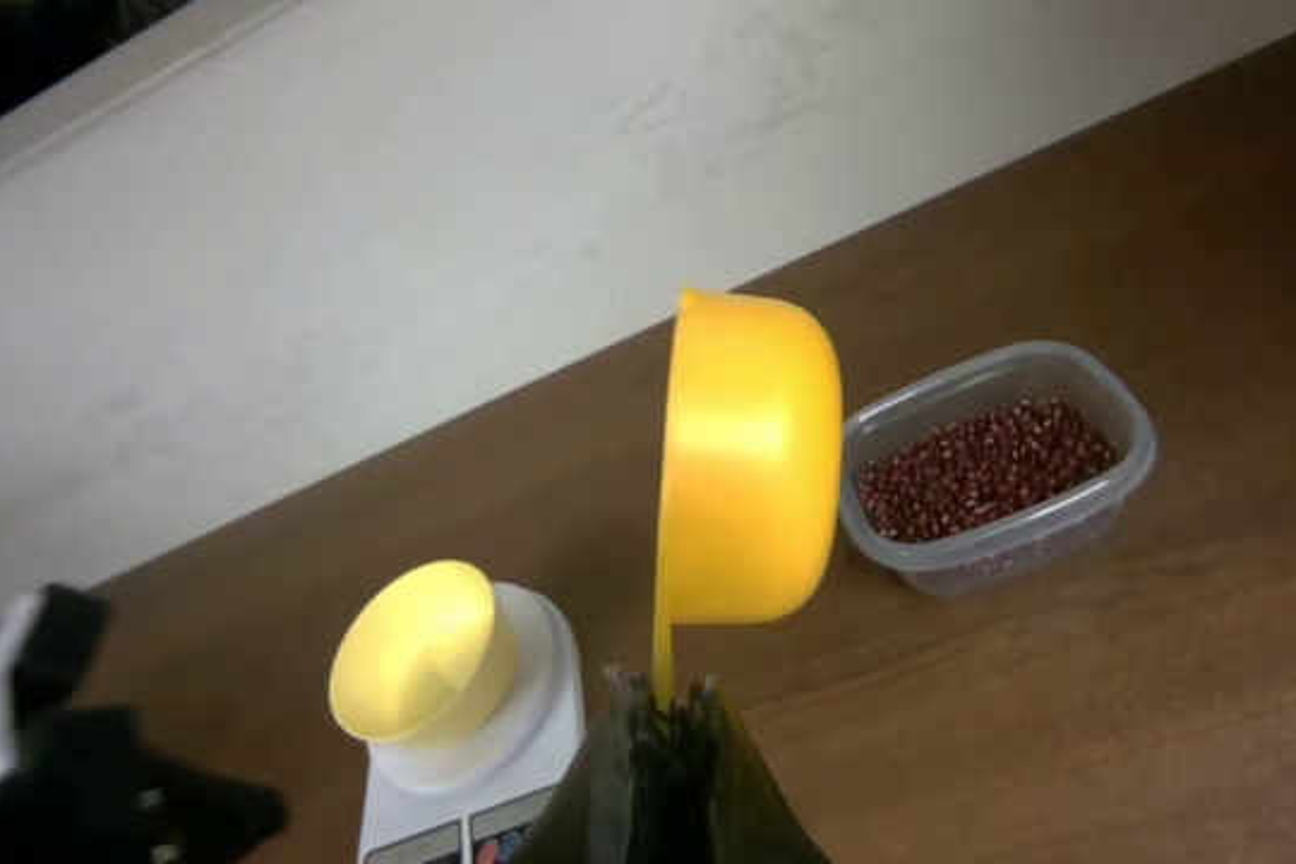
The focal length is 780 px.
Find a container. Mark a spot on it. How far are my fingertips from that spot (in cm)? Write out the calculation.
Where the fingertips would meet: pixel (677, 716), depth ≈ 9.5 cm
Container: pixel (1030, 370), depth ≈ 45.3 cm
Ahead = object depth - fingertip depth = 45.3 - 9.5 = 35.8 cm
Right of the fingertips ≈ 20.5 cm
Down from the fingertips ≈ -7.0 cm
Distance = √(ahead² + right² + down²) = √(35.8² + 20.5² + (-7.0)²) = 41.8 cm
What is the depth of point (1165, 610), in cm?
39.8
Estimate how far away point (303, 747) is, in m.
0.57
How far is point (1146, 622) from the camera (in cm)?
39.8
